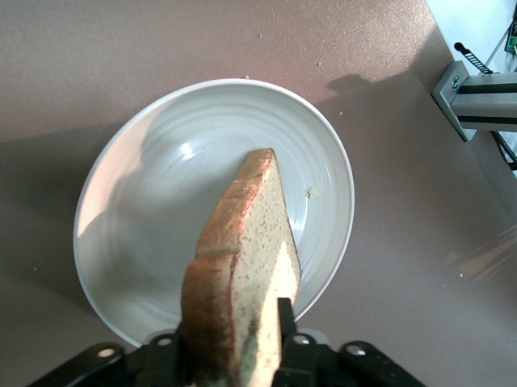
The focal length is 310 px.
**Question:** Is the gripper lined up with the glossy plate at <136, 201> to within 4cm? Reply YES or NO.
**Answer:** NO.

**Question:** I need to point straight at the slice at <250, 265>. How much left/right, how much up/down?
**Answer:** Right: 0.6cm, then up: 3.7cm.

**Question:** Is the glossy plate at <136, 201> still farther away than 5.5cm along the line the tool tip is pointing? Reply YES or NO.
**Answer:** NO.

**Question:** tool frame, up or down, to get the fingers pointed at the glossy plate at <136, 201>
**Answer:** Up.

